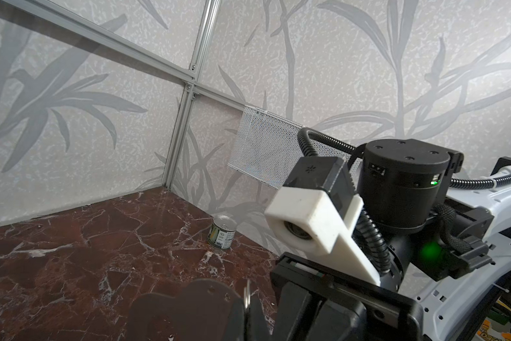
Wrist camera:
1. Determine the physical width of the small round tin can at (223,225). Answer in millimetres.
71 millimetres
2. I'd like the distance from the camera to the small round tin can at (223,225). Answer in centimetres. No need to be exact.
63 centimetres
